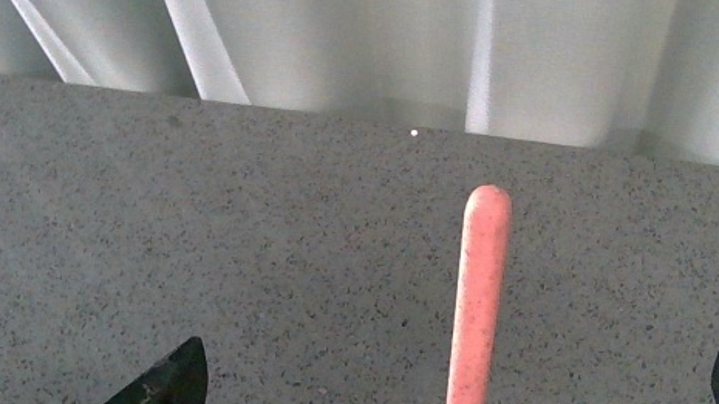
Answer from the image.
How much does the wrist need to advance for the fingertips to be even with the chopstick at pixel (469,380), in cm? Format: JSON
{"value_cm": 0.5}
